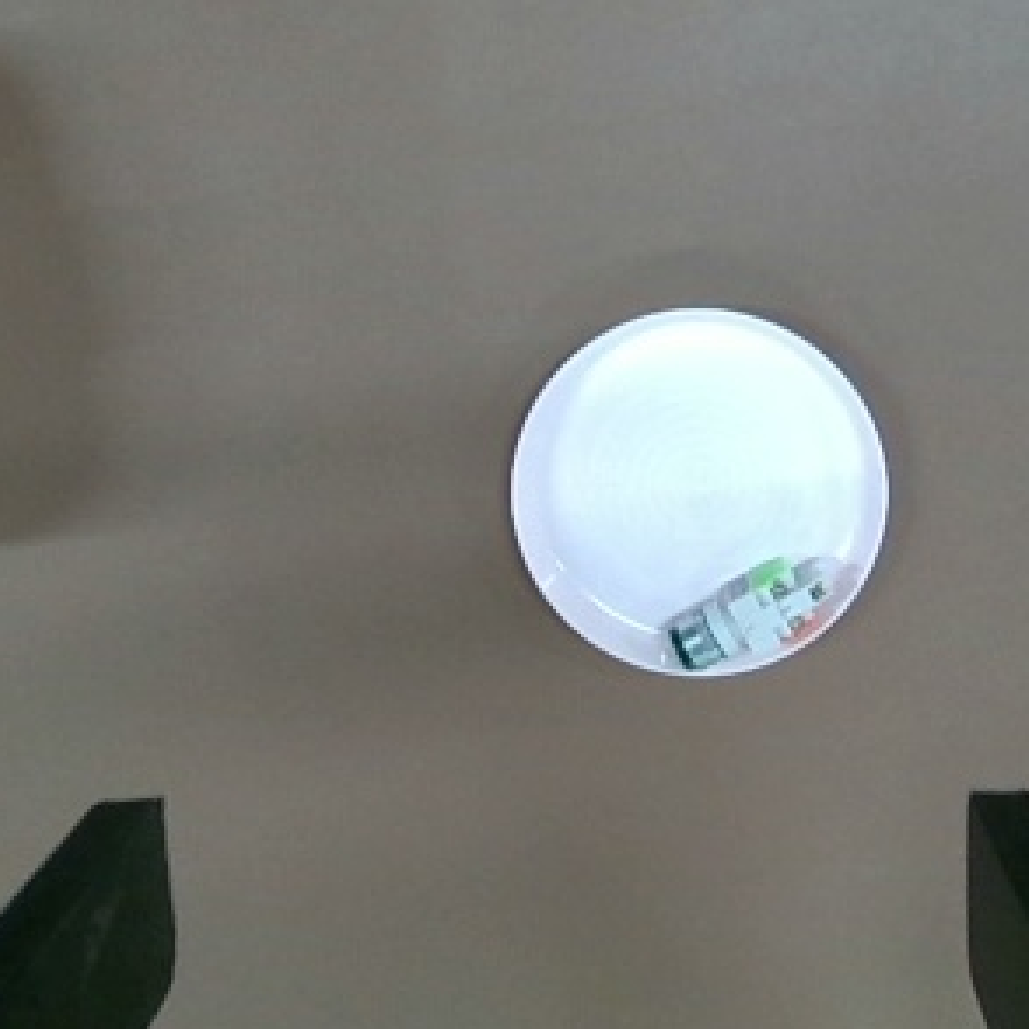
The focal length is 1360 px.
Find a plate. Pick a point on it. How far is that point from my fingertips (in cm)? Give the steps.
Where the fingertips would meet: pixel (568, 820), depth ≈ 16.4 cm
Plate: pixel (701, 460), depth ≈ 67.4 cm
Ahead = object depth - fingertip depth = 67.4 - 16.4 = 51.0 cm
Right of the fingertips ≈ 3.2 cm
Down from the fingertips ≈ 0.6 cm
Total distance = √(ahead² + right² + down²) = √(51.0² + 3.2² + 0.6²) = 51.1 cm
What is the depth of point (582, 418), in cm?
67.2
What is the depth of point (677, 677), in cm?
69.2
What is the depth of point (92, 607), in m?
0.70
